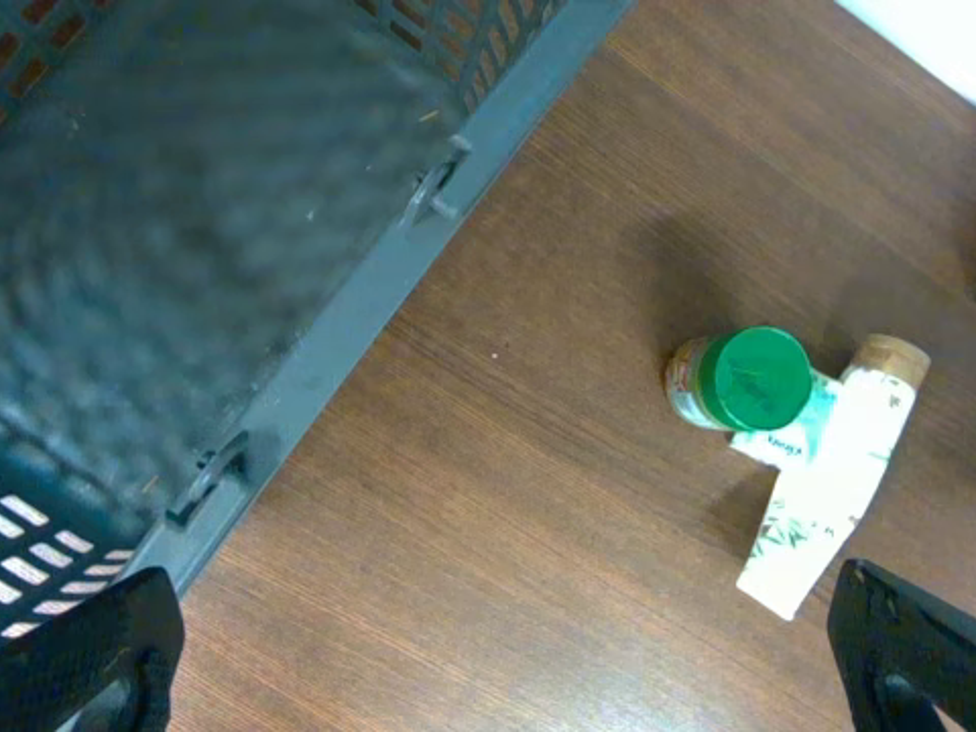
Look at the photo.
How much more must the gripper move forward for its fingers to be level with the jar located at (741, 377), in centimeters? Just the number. 29.2
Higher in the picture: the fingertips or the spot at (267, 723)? the fingertips
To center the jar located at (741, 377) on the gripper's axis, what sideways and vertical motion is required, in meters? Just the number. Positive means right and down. +0.142, +0.112
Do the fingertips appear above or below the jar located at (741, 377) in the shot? below
